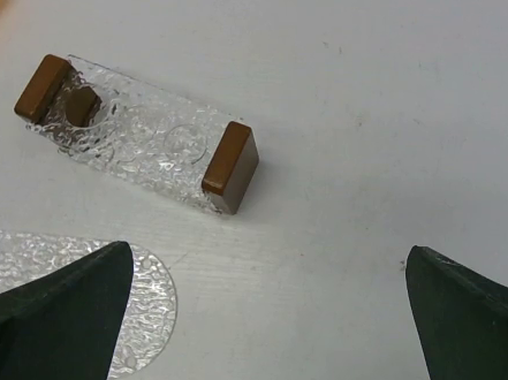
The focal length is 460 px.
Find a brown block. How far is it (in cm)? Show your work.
Location: (31, 107)
Opposite edges: (25, 117), (59, 59)
Size in pixels = √((59 − 25)² + (117 − 59)²) = 67 px
Physical size ≈ 5.7 cm
Distance = focal length × physical size ÷ size in pixels = 460 × 5.7 ÷ 67 = 39.1 cm
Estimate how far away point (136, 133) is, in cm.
43.8
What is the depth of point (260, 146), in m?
0.429
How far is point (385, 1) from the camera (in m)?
0.463
